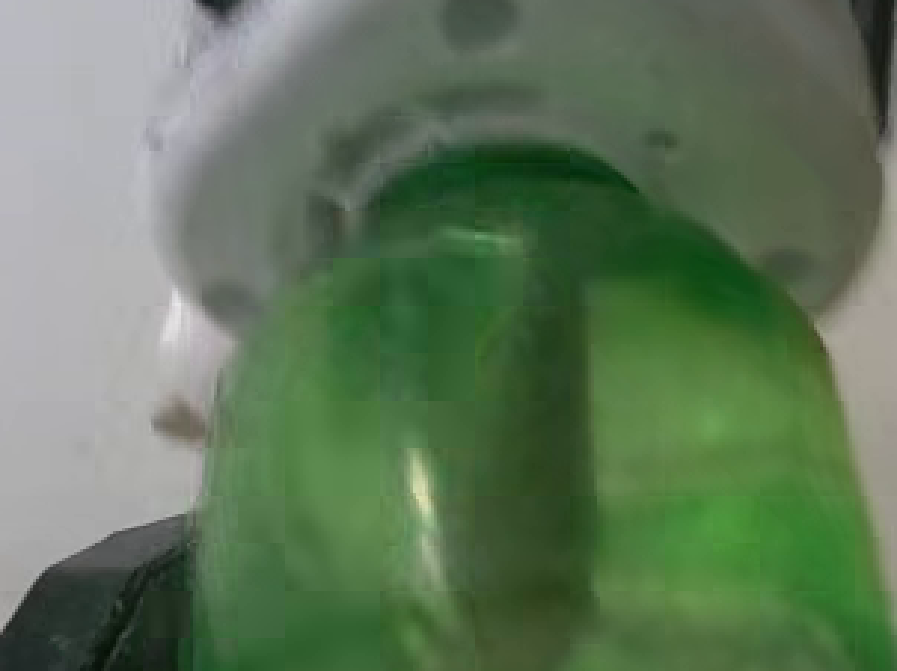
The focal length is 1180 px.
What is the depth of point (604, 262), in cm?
7.4
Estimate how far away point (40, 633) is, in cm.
7.2
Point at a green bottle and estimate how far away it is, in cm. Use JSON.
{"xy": [542, 580], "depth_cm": 6.5}
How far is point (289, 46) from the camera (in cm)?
8.0
